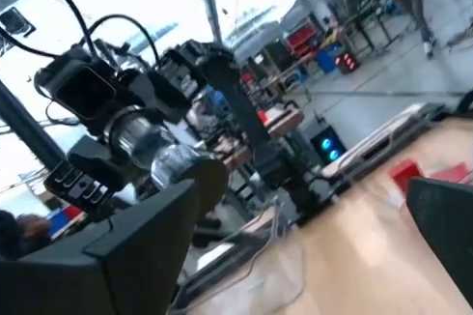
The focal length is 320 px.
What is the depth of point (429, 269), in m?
0.387
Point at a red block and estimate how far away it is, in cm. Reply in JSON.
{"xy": [410, 169], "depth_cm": 51.6}
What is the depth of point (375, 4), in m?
5.207
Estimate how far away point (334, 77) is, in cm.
565.4
